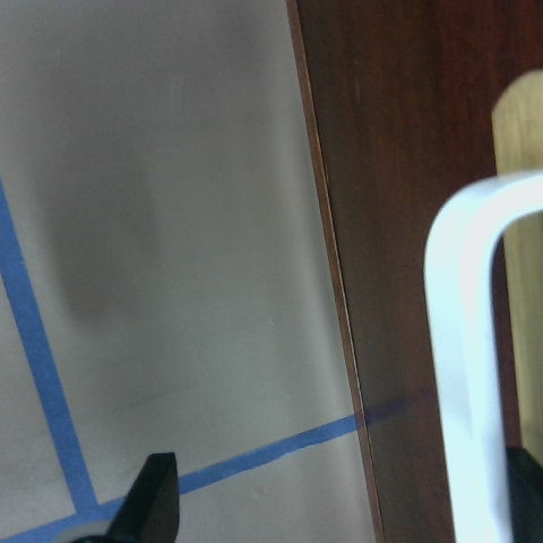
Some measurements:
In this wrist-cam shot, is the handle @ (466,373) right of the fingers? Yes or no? Yes
